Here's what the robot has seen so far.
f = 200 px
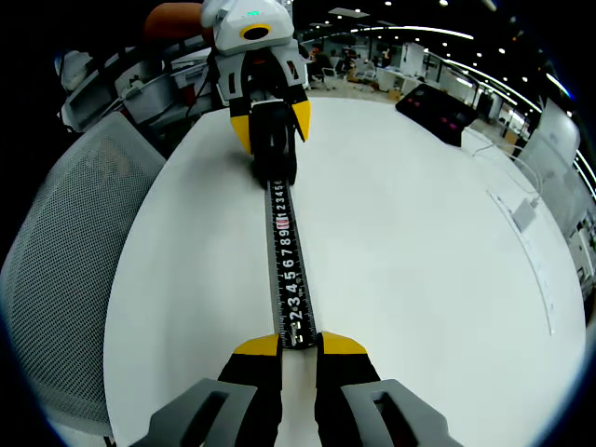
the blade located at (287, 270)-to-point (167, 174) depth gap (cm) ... 10.9
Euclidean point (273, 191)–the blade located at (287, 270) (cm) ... 8.8
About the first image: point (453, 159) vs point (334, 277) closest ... point (334, 277)
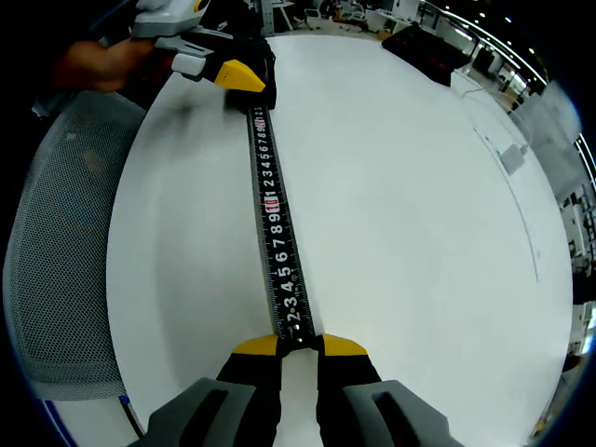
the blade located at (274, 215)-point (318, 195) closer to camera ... blade located at (274, 215)
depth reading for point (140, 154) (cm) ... 17.8
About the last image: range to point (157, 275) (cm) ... 13.5
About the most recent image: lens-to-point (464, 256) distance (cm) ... 13.5
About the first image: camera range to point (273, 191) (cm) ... 19.4
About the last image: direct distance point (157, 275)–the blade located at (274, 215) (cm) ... 11.6
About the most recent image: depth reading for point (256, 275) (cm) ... 13.5
